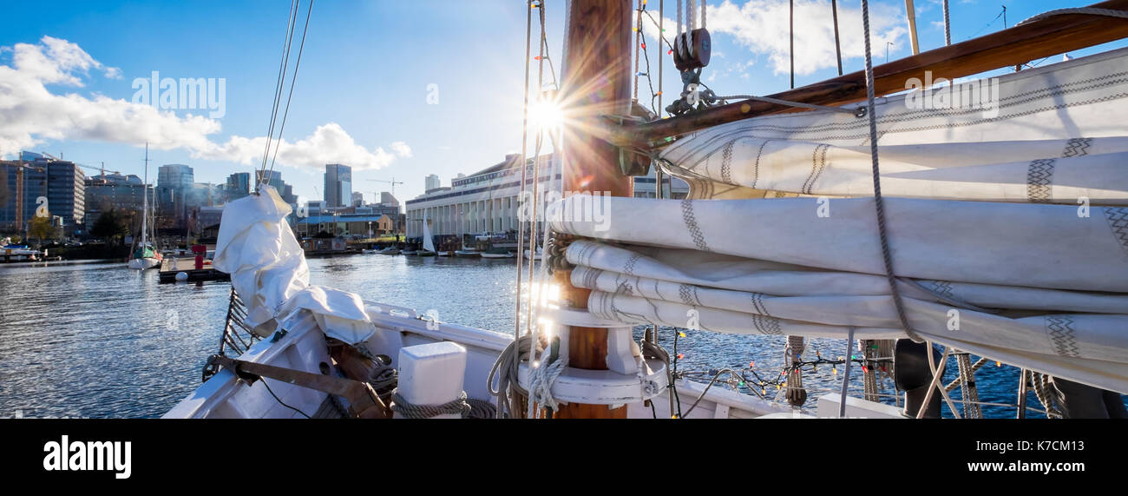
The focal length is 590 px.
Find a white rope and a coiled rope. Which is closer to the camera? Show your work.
White rope: pixel (544, 382), depth: about 351.2 cm
Coiled rope: pixel (508, 374), depth: about 389.5 cm
Comparison: 351.2 < 389.5
Closer: white rope
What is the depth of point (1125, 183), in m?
2.436
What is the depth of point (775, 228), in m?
2.944
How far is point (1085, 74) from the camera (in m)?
2.765
